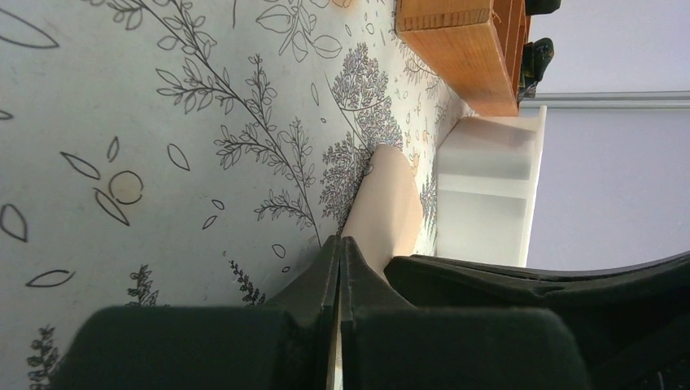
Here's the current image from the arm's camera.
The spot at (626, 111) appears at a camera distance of 739mm.
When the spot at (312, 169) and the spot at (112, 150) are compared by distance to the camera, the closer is the spot at (112, 150).
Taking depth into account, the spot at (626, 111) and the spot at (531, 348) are 937mm apart.
